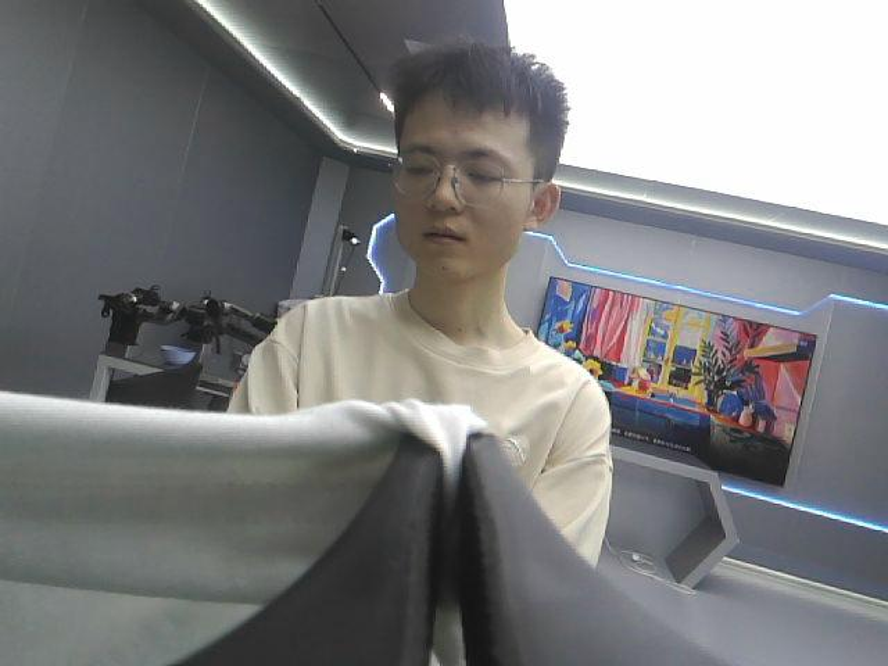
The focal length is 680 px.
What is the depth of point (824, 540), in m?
4.43
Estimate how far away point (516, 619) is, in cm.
6.6
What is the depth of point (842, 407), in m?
4.61
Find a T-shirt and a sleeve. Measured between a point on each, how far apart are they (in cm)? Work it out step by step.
T-shirt: pixel (340, 347), depth ~ 83.9 cm
Sleeve: pixel (572, 489), depth ~ 72.7 cm
Gap in the image plane ~ 29.8 cm
Depth gap = 83.9 - 72.7 = 11.2 cm
Total distance = sqrt(gap in the image plane**2 + depth gap**2) = sqrt(29.8**2 + 11.2**2) = 31.8 cm
